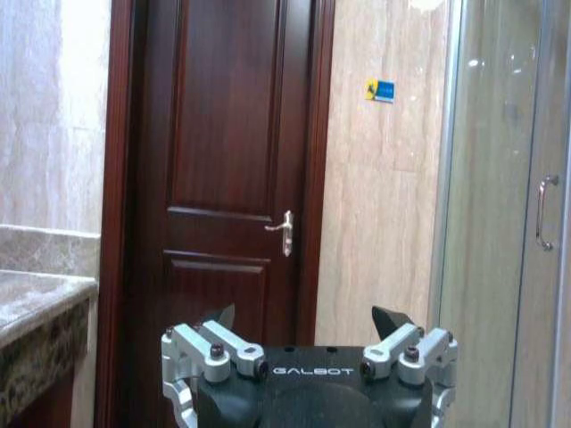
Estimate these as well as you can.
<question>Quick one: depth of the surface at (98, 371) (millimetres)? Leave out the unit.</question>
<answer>1064</answer>
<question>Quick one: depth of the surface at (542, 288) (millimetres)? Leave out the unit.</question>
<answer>824</answer>
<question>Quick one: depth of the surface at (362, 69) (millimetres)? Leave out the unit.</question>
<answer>1206</answer>
